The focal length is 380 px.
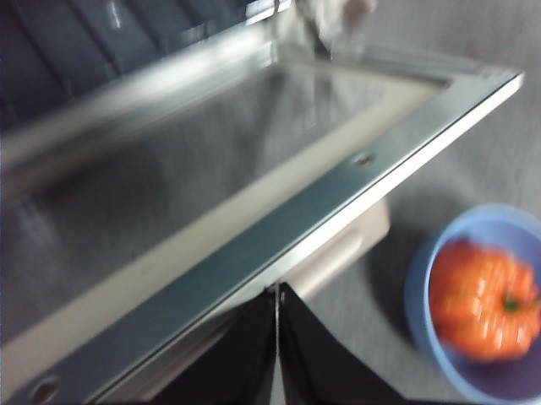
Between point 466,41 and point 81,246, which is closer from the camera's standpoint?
point 81,246

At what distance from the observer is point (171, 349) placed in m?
0.10

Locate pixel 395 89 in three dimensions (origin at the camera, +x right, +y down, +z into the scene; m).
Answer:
(0.058, -0.056, 0.188)

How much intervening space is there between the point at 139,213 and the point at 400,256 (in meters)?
0.20

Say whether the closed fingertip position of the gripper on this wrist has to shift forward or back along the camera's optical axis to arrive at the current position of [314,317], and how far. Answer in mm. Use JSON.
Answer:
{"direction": "back", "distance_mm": 29}

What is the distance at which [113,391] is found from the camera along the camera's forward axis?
0.10 m

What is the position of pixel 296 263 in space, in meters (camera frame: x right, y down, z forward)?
(0.006, 0.019, 0.117)

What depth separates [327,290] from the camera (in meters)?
0.29

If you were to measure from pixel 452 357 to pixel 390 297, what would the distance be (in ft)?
0.22

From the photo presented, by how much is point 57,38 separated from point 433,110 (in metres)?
0.23

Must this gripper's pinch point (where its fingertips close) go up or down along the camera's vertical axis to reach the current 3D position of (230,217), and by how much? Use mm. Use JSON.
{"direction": "up", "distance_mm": 24}

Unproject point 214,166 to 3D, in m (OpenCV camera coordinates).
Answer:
(-0.045, -0.026, 0.276)

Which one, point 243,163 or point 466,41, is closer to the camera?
point 243,163

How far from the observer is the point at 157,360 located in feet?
0.33

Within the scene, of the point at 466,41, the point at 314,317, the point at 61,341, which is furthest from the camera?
the point at 466,41

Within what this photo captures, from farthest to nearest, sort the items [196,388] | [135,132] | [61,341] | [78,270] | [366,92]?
1. [135,132]
2. [78,270]
3. [366,92]
4. [61,341]
5. [196,388]

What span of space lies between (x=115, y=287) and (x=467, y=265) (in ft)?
0.80

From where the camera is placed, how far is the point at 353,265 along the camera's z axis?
0.30 meters

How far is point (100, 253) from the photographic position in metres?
0.24

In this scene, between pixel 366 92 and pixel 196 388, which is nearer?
pixel 196 388

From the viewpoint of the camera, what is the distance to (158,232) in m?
0.25

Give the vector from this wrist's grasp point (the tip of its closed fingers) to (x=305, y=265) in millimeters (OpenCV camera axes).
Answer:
(10, -6, 20)

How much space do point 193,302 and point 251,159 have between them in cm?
18.6

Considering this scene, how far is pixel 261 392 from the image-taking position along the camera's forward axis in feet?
0.28

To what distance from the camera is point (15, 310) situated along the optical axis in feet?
0.73

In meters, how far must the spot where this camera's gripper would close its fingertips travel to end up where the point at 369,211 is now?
0.06

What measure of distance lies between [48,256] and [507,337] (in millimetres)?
304
